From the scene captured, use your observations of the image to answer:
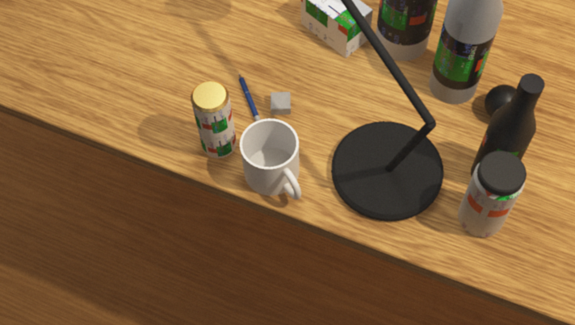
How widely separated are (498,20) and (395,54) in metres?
0.221

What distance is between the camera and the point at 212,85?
3.327 ft

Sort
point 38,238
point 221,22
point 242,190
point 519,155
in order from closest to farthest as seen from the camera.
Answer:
point 519,155, point 242,190, point 221,22, point 38,238

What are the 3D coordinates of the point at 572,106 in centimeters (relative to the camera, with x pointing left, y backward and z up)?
(-44.8, -114.2, 8.9)

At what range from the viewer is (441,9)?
4.085 feet

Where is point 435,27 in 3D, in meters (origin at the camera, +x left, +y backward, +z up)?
(-0.249, -1.226, 0.228)

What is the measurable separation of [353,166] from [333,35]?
0.236 meters

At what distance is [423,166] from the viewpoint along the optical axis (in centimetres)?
107.5

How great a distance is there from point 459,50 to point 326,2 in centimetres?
24.2

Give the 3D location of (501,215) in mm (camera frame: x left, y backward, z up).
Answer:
(-285, -972, -71)

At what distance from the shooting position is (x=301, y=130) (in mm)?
1132

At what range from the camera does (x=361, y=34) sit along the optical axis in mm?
1182

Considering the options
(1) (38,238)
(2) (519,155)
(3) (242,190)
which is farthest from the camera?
(1) (38,238)

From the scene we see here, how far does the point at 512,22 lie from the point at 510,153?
37.5cm

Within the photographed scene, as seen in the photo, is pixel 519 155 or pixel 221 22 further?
pixel 221 22

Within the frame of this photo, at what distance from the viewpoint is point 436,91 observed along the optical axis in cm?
114.4

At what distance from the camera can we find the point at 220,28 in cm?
123.5

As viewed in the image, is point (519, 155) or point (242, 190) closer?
point (519, 155)

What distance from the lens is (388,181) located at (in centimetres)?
106.5

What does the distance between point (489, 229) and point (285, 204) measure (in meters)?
0.292

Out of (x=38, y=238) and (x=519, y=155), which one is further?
(x=38, y=238)

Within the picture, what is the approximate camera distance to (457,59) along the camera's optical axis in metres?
1.054

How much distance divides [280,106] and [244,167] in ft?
0.443
